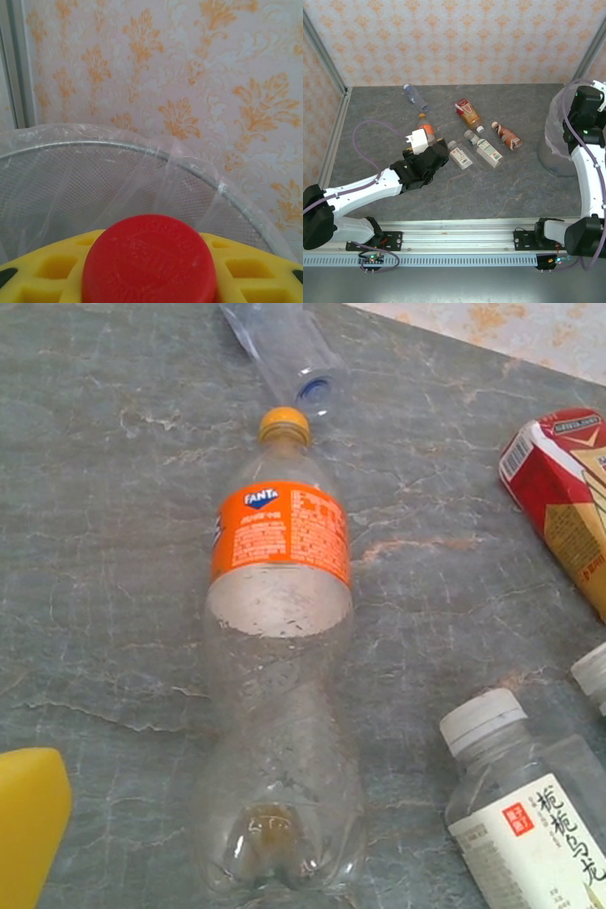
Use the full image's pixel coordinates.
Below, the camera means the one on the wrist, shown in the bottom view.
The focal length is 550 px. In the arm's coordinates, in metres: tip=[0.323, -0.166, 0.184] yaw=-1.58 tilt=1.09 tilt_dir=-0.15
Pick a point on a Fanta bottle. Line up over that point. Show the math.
Fanta bottle: pixel (279, 600)
Where the gripper would land: (256, 870)
Offset right in the picture: about -0.001 m
Offset up in the picture: about 0.101 m
Picture right, in the arm's axes = (cos(yaw), sin(yaw)) = (cos(-1.58), sin(-1.58)) = (-0.009, -1.000)
Picture up, in the arm's axes = (-sin(yaw), cos(yaw)) = (1.000, -0.009)
Move = offset right * picture right + offset up * picture up = -0.001 * (-0.009, -1.000) + 0.101 * (1.000, -0.009) = (0.101, 0.000) m
New position = tip + move = (0.323, -0.166) + (0.101, 0.000) = (0.424, -0.166) m
Distance to move = sqrt(0.101^2 + 0.000^2) = 0.101 m
Already lined up (within 0.02 m)? 0.101 >= 0.02, so no
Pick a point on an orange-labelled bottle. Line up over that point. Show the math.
Orange-labelled bottle: pixel (279, 535)
Where the gripper would land: (256, 870)
Offset right in the picture: about -0.003 m
Offset up in the picture: about 0.133 m
Picture right, in the arm's axes = (cos(yaw), sin(yaw)) = (cos(-1.58), sin(-1.58)) = (-0.009, -1.000)
Picture up, in the arm's axes = (-sin(yaw), cos(yaw)) = (1.000, -0.009)
Move = offset right * picture right + offset up * picture up = -0.003 * (-0.009, -1.000) + 0.133 * (1.000, -0.009) = (0.133, 0.002) m
New position = tip + move = (0.323, -0.166) + (0.133, 0.002) = (0.456, -0.164) m
Distance to move = sqrt(0.133^2 + 0.002^2) = 0.133 m
Already lined up (within 0.02 m)? 0.133 >= 0.02, so no
